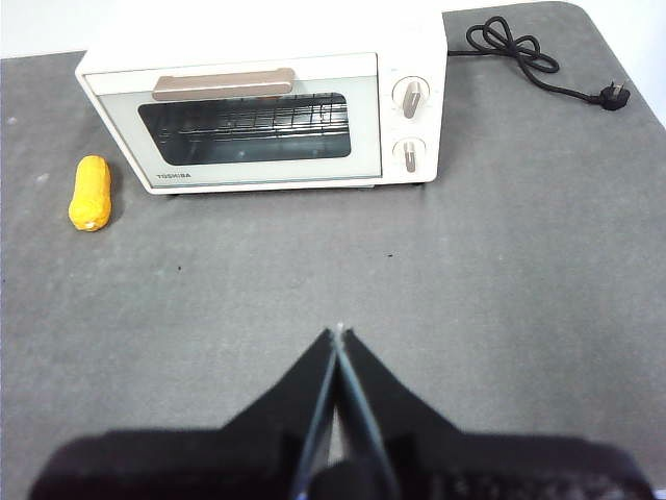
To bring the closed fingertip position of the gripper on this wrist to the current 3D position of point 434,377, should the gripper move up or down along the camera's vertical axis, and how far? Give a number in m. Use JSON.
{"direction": "down", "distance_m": 0.097}

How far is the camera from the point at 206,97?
447 mm

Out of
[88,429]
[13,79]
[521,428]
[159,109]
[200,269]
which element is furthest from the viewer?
[13,79]

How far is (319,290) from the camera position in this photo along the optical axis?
0.516 metres

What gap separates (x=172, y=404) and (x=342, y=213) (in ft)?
0.933

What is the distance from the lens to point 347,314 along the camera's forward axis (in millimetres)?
496

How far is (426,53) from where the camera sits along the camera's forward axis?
430 millimetres

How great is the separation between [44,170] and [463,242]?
58.6cm

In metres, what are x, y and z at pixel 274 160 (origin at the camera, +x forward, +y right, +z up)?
(0.546, -0.078, 0.102)

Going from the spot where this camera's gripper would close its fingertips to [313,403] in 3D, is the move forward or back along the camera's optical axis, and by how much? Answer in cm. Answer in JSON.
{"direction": "back", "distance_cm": 4.6}

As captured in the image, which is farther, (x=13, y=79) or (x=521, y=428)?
(x=13, y=79)

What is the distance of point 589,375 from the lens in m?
0.437

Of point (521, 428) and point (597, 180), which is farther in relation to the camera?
point (597, 180)

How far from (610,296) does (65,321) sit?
580mm

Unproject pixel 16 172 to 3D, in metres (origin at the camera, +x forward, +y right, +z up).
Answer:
(0.670, -0.463, 0.108)

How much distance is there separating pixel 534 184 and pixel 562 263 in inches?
4.63

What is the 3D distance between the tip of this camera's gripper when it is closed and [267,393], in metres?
0.046

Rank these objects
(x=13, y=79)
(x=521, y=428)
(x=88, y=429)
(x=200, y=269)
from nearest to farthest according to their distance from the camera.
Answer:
1. (x=521, y=428)
2. (x=88, y=429)
3. (x=200, y=269)
4. (x=13, y=79)

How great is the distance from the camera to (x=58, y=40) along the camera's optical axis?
2.764ft

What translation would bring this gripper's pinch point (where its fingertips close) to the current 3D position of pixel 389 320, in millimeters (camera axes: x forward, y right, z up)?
(354, 51, -49)

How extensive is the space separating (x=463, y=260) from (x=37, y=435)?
46.2cm

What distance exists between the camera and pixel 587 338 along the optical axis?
0.459 meters

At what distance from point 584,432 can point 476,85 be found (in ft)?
1.645

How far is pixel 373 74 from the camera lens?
0.448m

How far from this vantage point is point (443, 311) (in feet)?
1.604

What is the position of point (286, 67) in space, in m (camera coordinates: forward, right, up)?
(0.444, -0.051, 0.171)

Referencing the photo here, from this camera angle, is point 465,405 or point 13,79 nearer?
point 465,405
